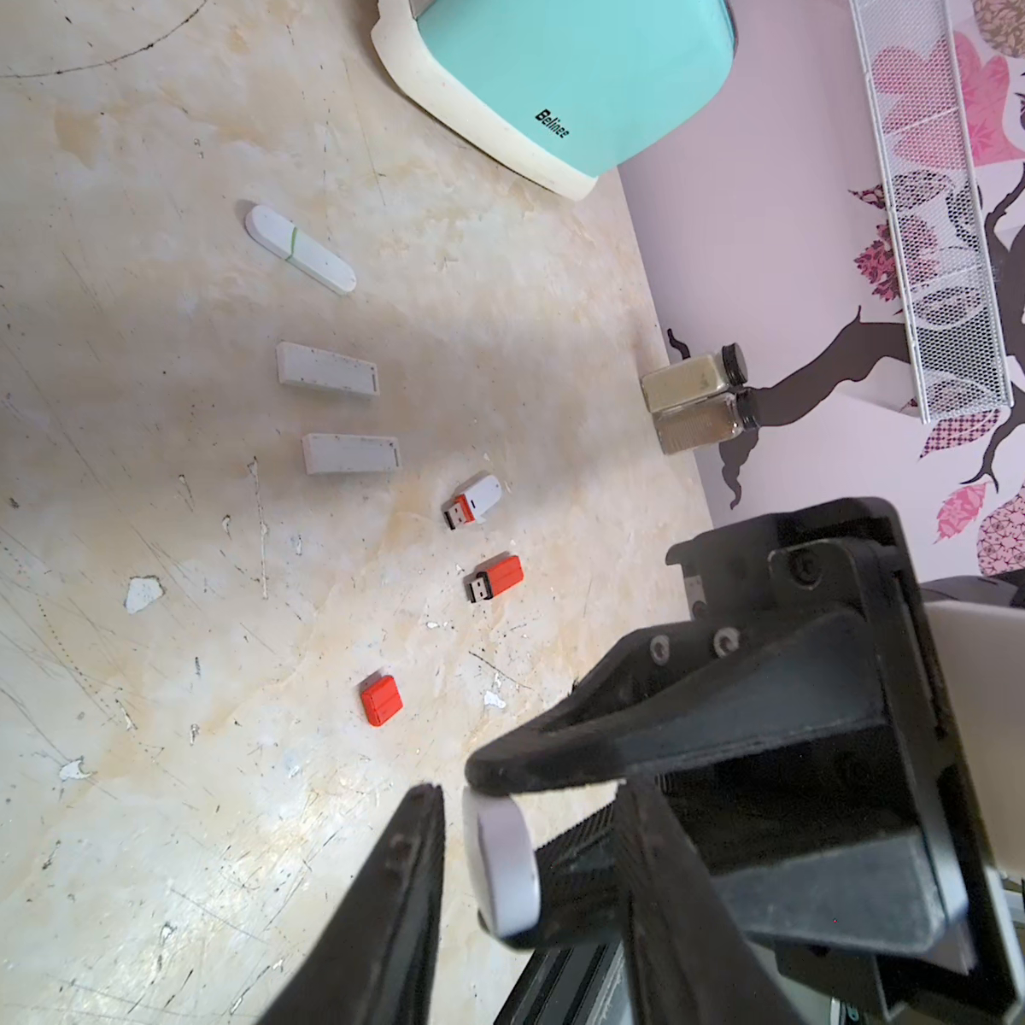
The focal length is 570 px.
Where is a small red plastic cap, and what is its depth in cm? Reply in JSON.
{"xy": [383, 702], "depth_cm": 27.7}
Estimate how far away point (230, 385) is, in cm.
25.2
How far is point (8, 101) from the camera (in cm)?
20.4
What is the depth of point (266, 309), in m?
0.274
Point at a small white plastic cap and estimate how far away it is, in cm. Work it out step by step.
Pixel: (497, 834)
Edge pixels: (469, 866), (534, 853)
Size in the image = sqrt((534 - 469)**2 + (866 - 853)**2) = 66 px
Real size ~ 1.0 cm
Distance from the camera = focal length * real size / size in the image = 570 * 1.0 / 66 = 8.6 cm
